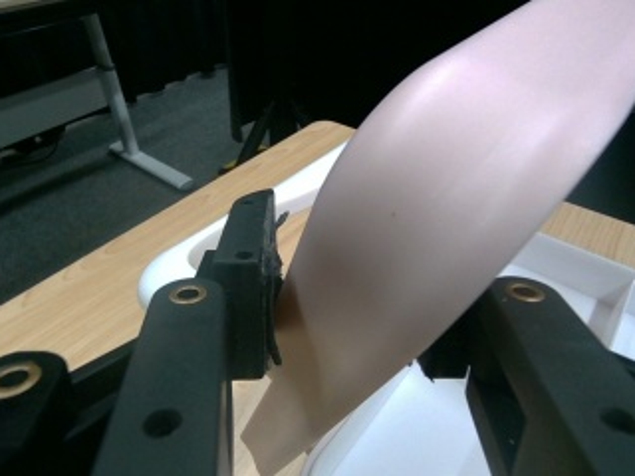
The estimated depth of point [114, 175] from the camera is 68 in.
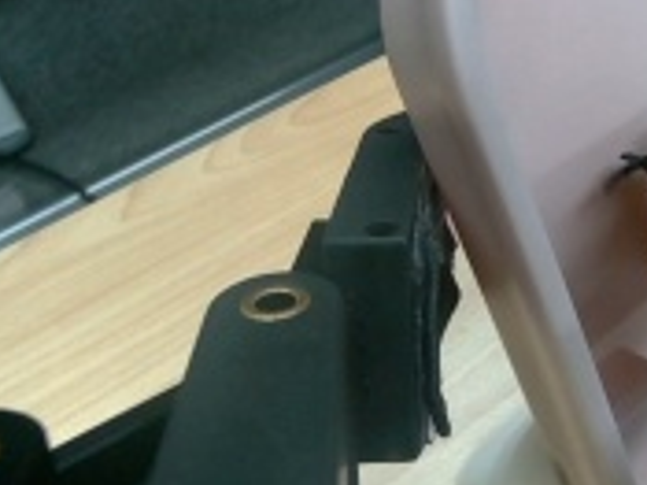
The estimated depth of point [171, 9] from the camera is 62 in.
